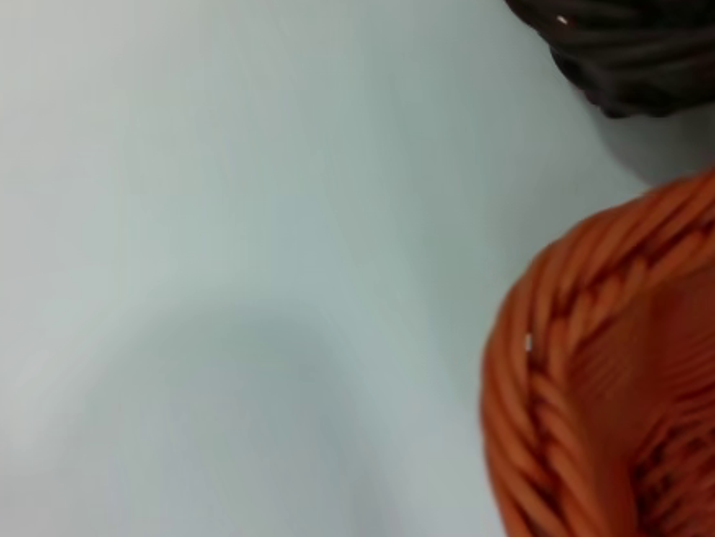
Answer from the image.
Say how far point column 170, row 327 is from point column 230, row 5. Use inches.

3.6 inches.

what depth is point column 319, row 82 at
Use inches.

10.7 inches.

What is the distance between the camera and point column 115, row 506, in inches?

9.9 inches.

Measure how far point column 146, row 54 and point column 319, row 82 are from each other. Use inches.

1.9 inches.

